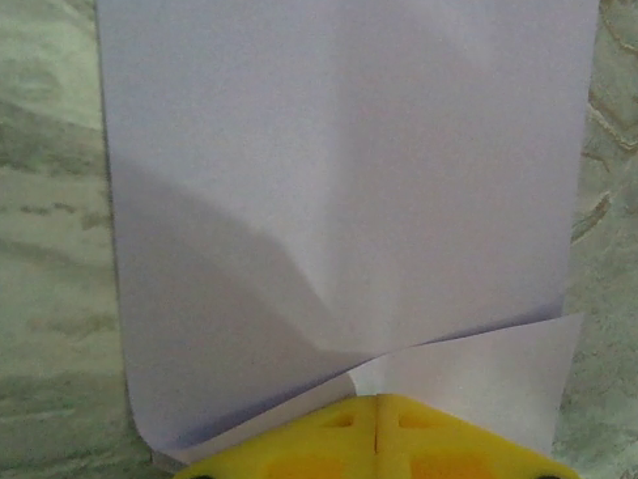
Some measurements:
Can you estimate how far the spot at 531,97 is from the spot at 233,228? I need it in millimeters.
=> Approximately 71 millimeters.
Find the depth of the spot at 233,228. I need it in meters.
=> Looks like 0.070 meters.
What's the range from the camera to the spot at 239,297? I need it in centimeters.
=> Estimated at 7.3 centimeters.
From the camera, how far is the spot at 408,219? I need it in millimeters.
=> About 89 millimeters from the camera.
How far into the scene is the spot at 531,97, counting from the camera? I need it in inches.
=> I'd estimate 4.1 inches.
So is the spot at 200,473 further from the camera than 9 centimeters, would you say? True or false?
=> False.
